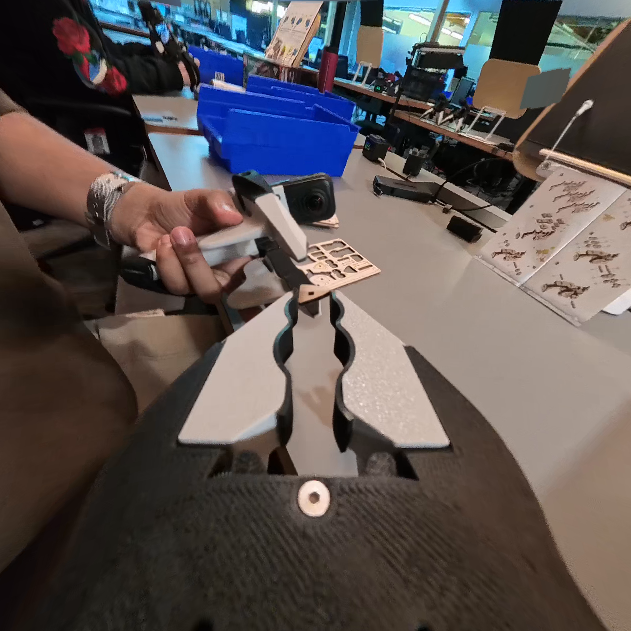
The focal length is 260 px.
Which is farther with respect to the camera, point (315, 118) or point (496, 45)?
point (496, 45)

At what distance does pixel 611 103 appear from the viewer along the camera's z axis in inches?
14.57

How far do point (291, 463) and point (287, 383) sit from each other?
0.423 ft

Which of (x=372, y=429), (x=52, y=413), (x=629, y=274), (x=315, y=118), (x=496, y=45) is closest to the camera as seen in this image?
(x=372, y=429)

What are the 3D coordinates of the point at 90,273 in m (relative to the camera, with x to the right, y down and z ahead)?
(-1.048, -0.195, 1.234)

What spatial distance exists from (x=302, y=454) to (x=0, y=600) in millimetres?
146

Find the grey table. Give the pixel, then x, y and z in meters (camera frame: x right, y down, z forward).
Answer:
(444, 324), at (0.152, 0.011, 0.312)

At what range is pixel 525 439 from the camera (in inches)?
8.79

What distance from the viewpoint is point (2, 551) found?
113 mm

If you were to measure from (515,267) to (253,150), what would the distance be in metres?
0.50

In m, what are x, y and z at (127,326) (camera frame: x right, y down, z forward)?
(-0.235, 0.013, 0.330)

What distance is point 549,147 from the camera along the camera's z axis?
0.41 metres

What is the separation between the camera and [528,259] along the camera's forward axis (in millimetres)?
405

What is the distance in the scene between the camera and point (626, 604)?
0.16 meters

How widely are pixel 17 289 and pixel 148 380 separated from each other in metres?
0.14

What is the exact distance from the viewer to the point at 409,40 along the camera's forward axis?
16.181 ft

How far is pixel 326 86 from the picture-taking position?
0.99 metres

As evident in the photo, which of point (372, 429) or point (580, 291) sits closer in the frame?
point (372, 429)
